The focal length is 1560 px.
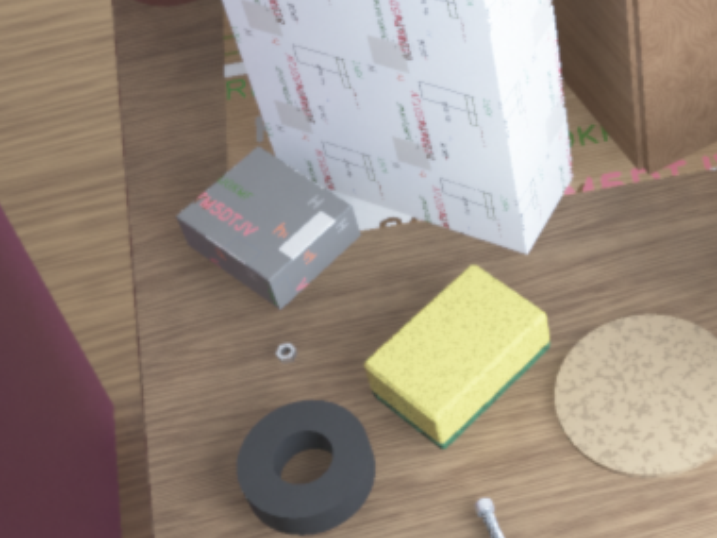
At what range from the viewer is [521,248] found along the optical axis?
2.923 ft

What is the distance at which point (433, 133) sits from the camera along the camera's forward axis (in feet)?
2.778

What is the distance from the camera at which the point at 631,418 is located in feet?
2.663

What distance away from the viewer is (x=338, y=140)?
902 millimetres

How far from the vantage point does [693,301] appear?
853 millimetres
